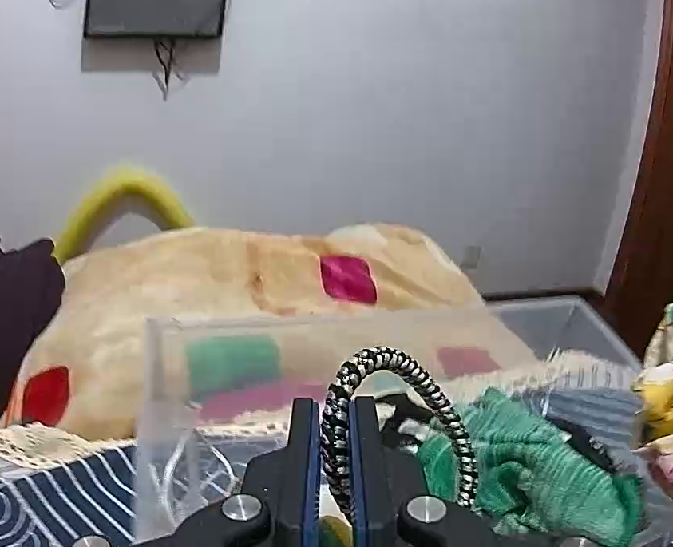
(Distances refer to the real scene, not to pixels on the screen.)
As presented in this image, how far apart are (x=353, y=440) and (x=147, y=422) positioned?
10.4 cm

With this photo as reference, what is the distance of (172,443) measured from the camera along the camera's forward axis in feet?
0.658

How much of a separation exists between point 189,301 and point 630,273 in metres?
2.123

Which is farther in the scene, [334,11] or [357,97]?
[357,97]

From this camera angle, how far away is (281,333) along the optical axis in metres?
0.240

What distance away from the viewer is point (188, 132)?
1.379 metres

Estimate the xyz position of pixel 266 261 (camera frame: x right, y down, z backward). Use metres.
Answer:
(-0.105, -0.018, -0.731)

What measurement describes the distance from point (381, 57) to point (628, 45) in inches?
49.72

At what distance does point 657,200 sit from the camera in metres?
1.855

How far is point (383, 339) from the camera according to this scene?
0.844ft

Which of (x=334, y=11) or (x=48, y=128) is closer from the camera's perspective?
(x=48, y=128)

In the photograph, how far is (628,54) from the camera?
5.858ft

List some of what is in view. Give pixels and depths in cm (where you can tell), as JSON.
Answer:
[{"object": "black-and-white braided hair tie", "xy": [421, 405]}, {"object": "green knit cloth", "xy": [528, 469], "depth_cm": 16.3}, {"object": "clear plastic bin", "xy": [177, 413]}]

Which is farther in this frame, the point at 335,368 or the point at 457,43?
the point at 457,43

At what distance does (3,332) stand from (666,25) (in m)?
2.570

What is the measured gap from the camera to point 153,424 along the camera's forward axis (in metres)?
0.179

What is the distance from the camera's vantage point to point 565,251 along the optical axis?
2.133 meters

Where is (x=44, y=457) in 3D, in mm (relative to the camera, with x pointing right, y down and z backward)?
(-164, 102, -225)
